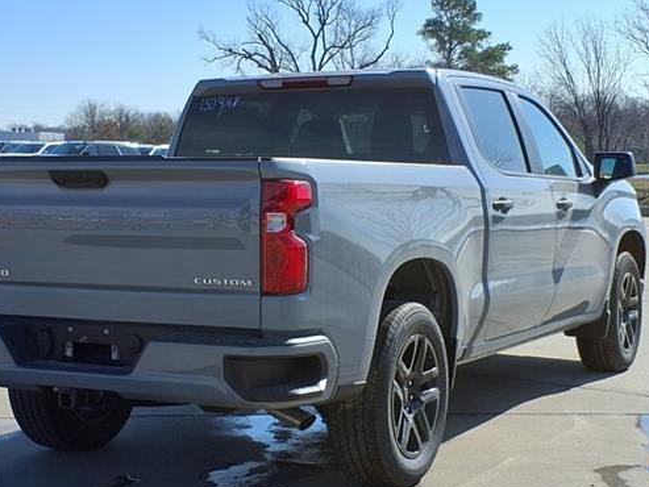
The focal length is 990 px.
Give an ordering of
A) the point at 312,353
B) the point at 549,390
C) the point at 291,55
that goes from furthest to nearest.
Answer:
the point at 291,55 → the point at 549,390 → the point at 312,353

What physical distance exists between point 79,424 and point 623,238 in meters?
4.45

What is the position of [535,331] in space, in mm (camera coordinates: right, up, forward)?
(1313, -547, 6250)

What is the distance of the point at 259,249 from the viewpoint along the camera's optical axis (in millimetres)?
3949

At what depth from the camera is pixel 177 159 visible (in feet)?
13.5

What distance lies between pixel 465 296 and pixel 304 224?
1519mm

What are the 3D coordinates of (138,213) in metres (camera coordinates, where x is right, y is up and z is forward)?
(-0.78, 0.12, 4.17)

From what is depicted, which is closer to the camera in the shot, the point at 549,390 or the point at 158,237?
the point at 158,237

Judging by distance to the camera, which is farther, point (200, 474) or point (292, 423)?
point (200, 474)

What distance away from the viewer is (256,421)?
20.9 ft

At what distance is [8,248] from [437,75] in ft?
8.60

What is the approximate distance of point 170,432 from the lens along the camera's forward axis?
6.11m

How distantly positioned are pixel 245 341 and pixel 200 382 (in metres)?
0.27

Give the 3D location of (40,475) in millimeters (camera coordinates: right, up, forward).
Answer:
(-1526, -1247, 5269)

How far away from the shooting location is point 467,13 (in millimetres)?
63211

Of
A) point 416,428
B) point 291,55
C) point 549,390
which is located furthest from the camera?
point 291,55

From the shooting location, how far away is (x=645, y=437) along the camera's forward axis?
5.83 m

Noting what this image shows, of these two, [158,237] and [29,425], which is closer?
[158,237]

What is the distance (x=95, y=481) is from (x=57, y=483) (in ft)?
0.64

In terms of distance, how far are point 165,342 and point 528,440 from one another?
2.60 metres

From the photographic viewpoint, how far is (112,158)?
430 centimetres

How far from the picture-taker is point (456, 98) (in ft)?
18.9

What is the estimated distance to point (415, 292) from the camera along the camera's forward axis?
5.26m
